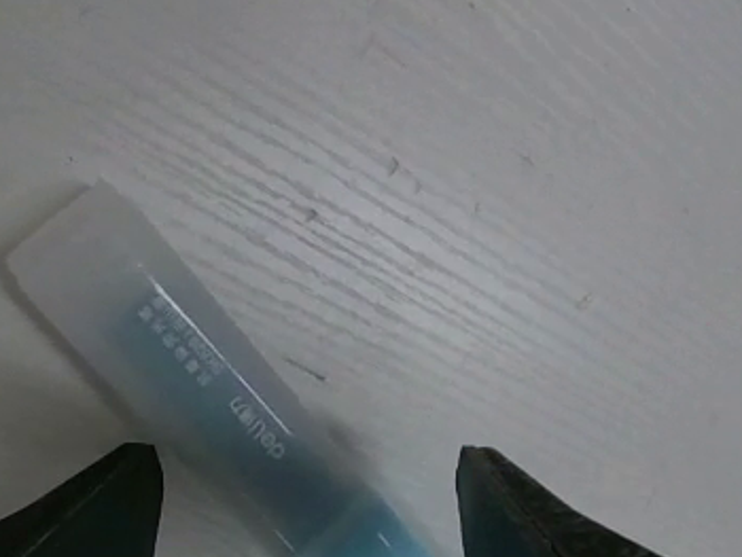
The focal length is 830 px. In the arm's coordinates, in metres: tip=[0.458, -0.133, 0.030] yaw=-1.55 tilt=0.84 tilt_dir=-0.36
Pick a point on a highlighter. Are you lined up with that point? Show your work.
Highlighter: at (230, 411)
Where the gripper would land if lowered vertically: (295, 455)
Offset right in the image ≈ -0.011 m
Offset up in the image ≈ 0.008 m
Image right, in the arm's axes = (cos(yaw), sin(yaw)) = (cos(-1.55), sin(-1.55)) = (0.021, -1.000)
Image up, in the arm's axes = (-sin(yaw), cos(yaw)) = (1.000, 0.021)
Move = offset right × image right + offset up × image up = -0.011 × (0.021, -1.000) + 0.008 × (1.000, 0.021) = (0.008, 0.011) m
Goal = tip + move = (0.458, -0.133) + (0.008, 0.011) = (0.466, -0.122) m
Distance to move = √(0.008² + 0.011²) = 0.014 m
Lined up (within 0.02 m)? 0.014 < 0.02, so yes
